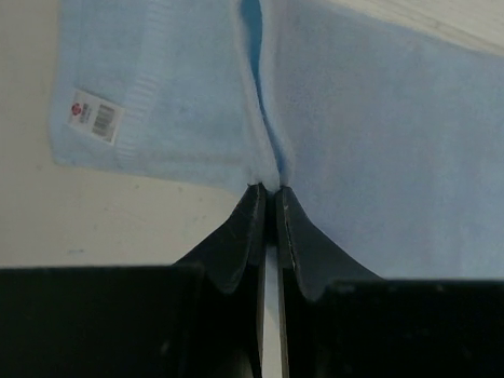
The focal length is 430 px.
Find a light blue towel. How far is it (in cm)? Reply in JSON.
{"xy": [437, 157], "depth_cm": 31.2}
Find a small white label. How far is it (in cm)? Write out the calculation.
Location: (95, 116)
Endpoints: (71, 106), (117, 126)
Apparent size = sqrt((117 - 71)**2 + (126 - 106)**2) = 50 px
Actual size ~ 4.0 cm
Depth = focal length * actual size / apparent size = 430 * 4.0 / 50 = 34.4 cm
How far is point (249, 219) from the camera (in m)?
0.109
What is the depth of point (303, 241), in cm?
9.4
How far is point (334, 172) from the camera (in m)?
0.313
